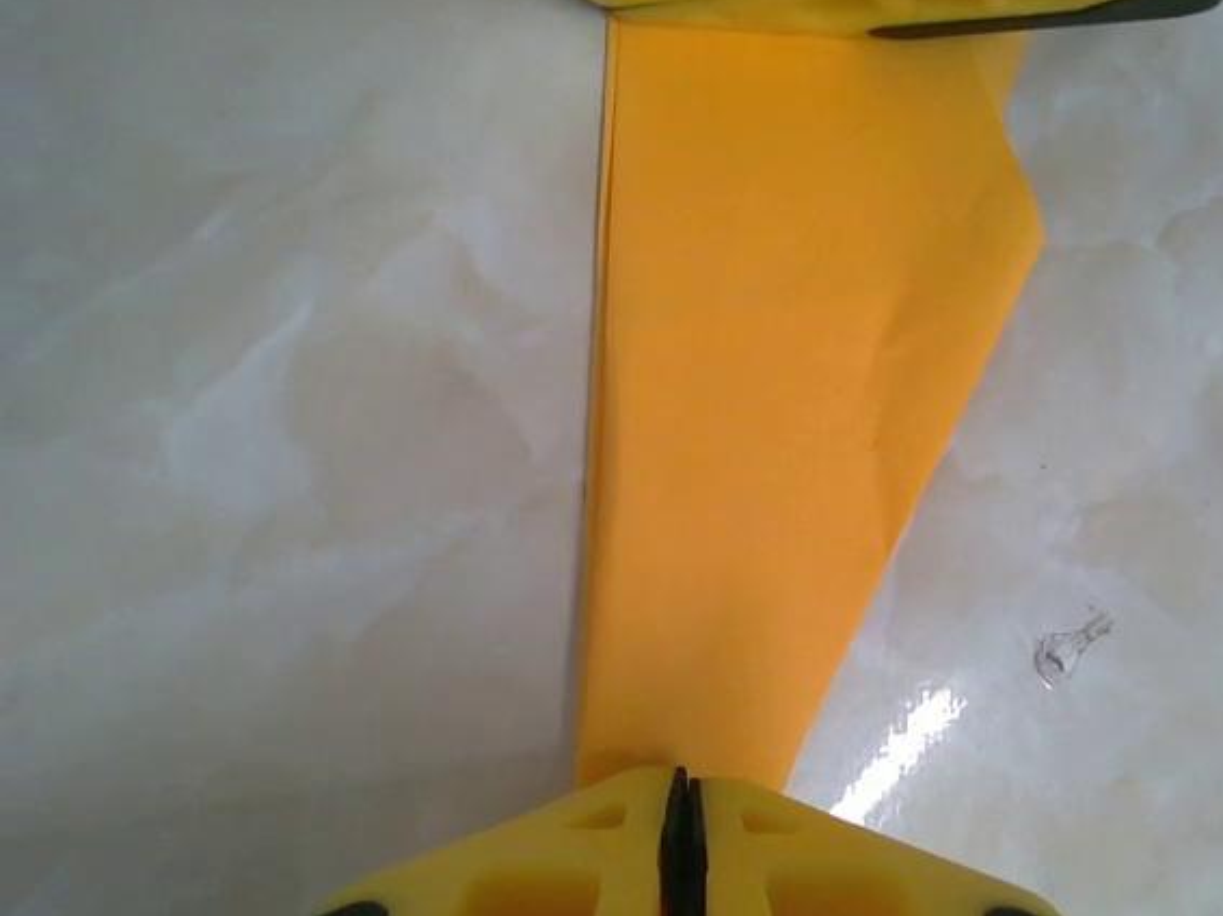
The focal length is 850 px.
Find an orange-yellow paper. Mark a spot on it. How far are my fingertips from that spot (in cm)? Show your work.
Where the fingertips would meet: pixel (684, 820), depth: about 9.4 cm
Orange-yellow paper: pixel (824, 234), depth: about 10.8 cm
Forward = object depth - fingertip depth = 10.8 - 9.4 = 1.4 cm
Right of the fingertips: about 1.8 cm
Down from the fingertips: about -6.9 cm
Total distance = sqrt(forward^2 + right^2 + down^2) = sqrt(1.4^2 + 1.8^2 + (-6.9)^2) = 7.3 cm
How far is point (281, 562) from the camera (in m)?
0.087
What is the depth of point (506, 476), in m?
0.094
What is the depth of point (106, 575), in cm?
8.2
